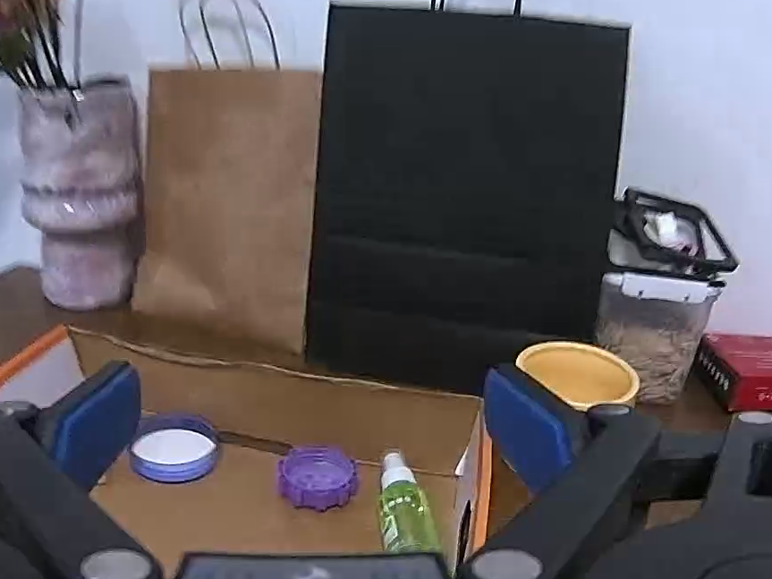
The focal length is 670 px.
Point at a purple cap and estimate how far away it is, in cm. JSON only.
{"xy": [315, 477], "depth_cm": 41.3}
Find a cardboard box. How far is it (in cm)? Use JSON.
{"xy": [266, 408], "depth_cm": 47.0}
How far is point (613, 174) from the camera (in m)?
0.486
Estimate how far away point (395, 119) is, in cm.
53.7
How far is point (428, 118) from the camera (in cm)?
52.7
